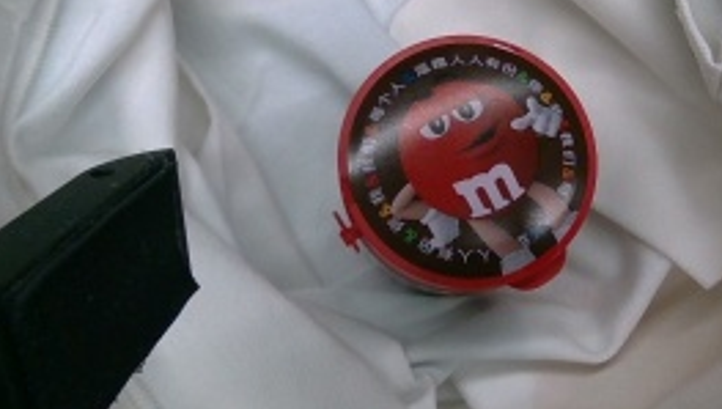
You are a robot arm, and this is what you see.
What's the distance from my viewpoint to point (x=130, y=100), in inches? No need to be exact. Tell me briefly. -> 7 inches from the camera.
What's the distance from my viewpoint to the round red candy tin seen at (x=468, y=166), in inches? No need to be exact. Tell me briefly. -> 6 inches from the camera.
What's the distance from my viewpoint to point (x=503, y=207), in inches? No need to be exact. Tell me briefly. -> 5 inches from the camera.
